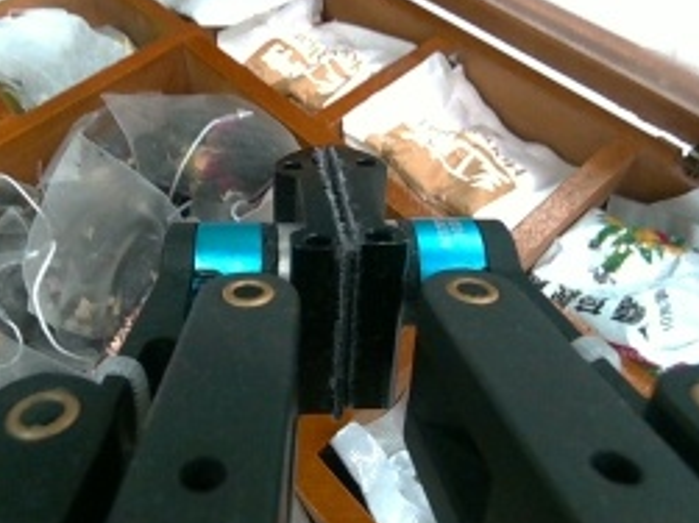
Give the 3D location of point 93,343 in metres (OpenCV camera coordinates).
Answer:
(-0.060, 0.019, 0.137)

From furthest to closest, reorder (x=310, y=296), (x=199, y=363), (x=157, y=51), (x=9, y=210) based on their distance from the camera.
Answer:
1. (x=157, y=51)
2. (x=9, y=210)
3. (x=310, y=296)
4. (x=199, y=363)

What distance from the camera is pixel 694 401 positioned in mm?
66

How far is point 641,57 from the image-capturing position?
158 mm

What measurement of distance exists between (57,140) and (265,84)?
0.219 feet

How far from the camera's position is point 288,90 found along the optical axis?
0.621ft

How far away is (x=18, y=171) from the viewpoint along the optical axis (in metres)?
0.171

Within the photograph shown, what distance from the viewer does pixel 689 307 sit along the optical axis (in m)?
0.146

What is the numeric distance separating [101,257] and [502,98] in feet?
0.419

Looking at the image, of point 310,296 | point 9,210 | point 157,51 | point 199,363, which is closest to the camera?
point 199,363

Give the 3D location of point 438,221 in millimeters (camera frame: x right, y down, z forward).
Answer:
(14, -7, 100)

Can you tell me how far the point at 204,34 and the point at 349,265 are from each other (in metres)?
0.138

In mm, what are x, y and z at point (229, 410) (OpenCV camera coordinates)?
(-12, 14, 58)

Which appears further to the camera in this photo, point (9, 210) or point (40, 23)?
point (40, 23)

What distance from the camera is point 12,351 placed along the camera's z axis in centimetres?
14.3

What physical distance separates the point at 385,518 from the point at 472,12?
0.485 feet

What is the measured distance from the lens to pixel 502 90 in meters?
0.190

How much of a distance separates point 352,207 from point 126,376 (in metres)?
0.046

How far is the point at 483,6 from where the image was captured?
18.5cm

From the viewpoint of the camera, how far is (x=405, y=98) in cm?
17.9

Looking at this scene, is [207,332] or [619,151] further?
[619,151]

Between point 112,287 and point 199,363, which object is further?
point 112,287
